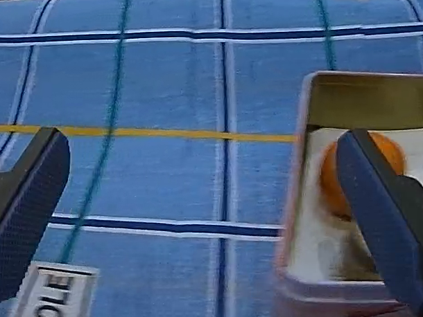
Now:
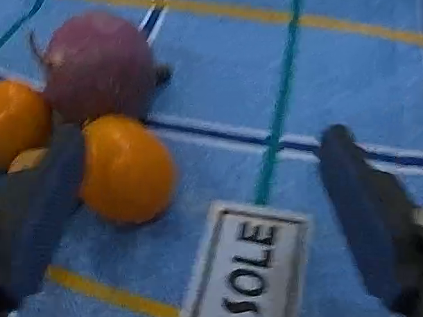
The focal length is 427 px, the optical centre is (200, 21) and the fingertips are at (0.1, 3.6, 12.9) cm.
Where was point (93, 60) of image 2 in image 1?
out of view
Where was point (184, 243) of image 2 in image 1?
[9, 289]
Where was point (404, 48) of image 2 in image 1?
[199, 143]
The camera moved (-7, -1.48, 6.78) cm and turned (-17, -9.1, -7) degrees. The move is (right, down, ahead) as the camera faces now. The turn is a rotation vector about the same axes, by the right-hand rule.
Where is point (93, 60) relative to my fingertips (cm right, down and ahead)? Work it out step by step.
Same point in image 1: out of view, so can't triangulate
Estimated depth ≈ 15.6 cm
Right of the camera = (x − centre x) × depth / focal length = (93 − 200) × 15.6 / 427 = -3.9 cm
Down from the camera = (y − centre y) × depth / focal length = (60 − 21) × 15.6 / 427 = 1.4 cm
From the fingertips = (right, down, depth) − fingertips = (-3.9, 1.4, 15.6) − (0.1, 3.6, 12.9) = (-4.0, -2.2, 2.7) cm
Between the fingers? no
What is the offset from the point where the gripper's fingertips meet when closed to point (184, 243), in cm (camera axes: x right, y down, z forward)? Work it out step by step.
Same point in image 1: (9, 289)
Lens distortion: too large to triangulate
Estimated depth ≈ 13.8 cm
Right of the camera ≈ -0.6 cm
Down from the camera ≈ 8.0 cm
From the fingertips = (right, down, depth) − fingertips = (-0.6, 8.0, 13.8) − (0.1, 3.6, 12.9) = (-0.7, 4.4, 0.9) cm
Between the fingers? no
